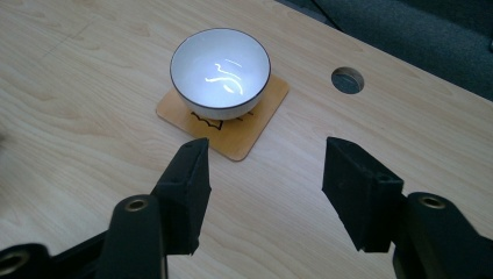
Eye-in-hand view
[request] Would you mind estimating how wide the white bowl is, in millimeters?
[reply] 110 mm
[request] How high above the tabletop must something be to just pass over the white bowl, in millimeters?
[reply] 72 mm
